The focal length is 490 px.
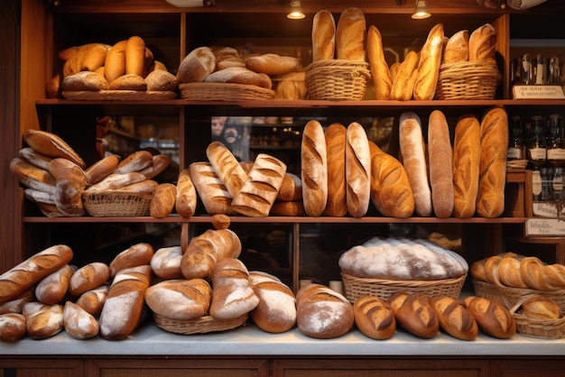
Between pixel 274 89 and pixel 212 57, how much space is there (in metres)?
0.38

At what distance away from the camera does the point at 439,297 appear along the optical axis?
7.31ft

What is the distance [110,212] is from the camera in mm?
2320

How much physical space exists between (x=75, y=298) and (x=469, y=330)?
171cm

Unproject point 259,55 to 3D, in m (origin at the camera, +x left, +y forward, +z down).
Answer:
(0.12, 2.60, -0.71)

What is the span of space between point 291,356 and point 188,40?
1640mm

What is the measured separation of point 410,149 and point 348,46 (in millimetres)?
596

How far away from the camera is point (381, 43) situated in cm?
250

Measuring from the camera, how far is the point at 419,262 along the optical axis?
2246 mm

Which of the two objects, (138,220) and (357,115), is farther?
(357,115)

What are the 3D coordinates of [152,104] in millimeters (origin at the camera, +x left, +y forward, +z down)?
(650, 2422, -420)

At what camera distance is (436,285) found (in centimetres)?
224

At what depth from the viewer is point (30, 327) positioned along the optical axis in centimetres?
193

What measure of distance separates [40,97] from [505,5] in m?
2.39

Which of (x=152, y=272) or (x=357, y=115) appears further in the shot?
(x=357, y=115)

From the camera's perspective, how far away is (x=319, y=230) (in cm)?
290

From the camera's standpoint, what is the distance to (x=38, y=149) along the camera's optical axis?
7.54 feet

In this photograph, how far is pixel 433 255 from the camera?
2287 millimetres

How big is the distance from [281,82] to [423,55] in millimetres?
732

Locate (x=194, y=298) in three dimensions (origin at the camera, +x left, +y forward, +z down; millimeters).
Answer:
(348, 1924, 434)
